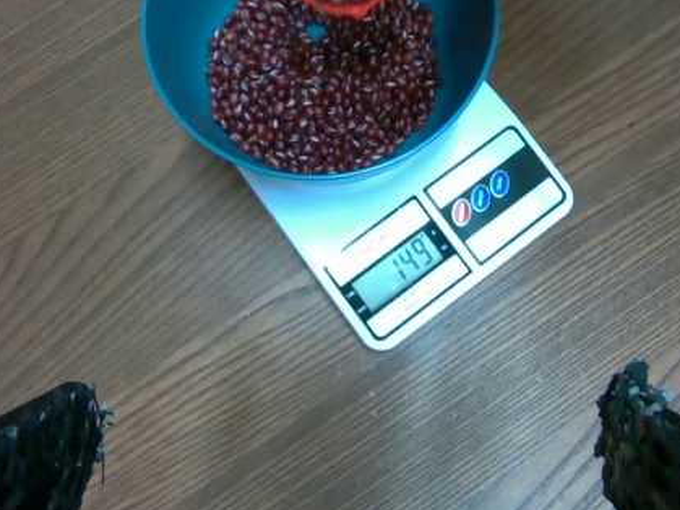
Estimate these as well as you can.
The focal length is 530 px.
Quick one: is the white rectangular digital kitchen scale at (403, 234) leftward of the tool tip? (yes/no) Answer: no
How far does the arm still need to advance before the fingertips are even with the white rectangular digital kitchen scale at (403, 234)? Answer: ~20.2 cm
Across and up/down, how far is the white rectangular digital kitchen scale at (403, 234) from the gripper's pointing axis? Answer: right by 2.8 cm, then down by 6.6 cm
